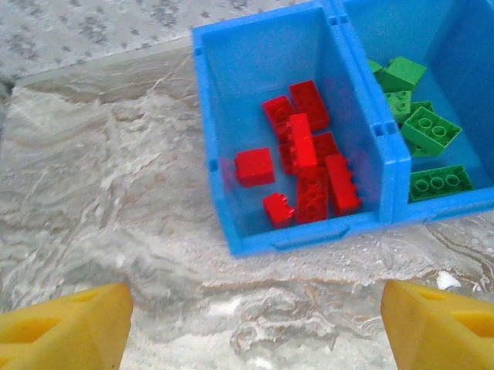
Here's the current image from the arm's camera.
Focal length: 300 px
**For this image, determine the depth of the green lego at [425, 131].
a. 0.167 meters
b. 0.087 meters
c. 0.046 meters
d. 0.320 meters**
d

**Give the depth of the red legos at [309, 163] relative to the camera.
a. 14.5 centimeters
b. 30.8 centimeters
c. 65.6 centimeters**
b

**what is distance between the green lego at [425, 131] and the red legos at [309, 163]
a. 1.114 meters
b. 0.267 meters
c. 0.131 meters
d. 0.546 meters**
c

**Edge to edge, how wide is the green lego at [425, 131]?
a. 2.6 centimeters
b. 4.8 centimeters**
b

